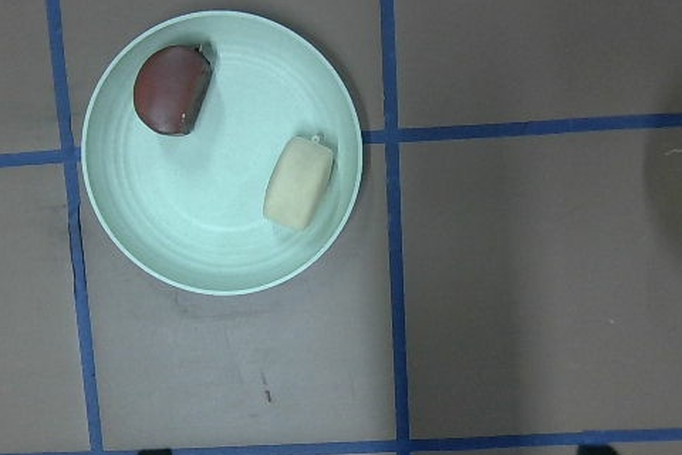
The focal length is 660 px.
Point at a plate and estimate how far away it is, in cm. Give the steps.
Location: (178, 202)
Endpoints: (221, 12), (221, 295)
Span in the image = 295 − 12 = 283 px
True span ≈ 20.1 cm
Distance = focal length × true span ÷ span in the image = 660 × 20.1 ÷ 283 = 46.9 cm
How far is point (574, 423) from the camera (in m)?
0.51
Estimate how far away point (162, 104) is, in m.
0.45
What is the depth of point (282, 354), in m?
0.51
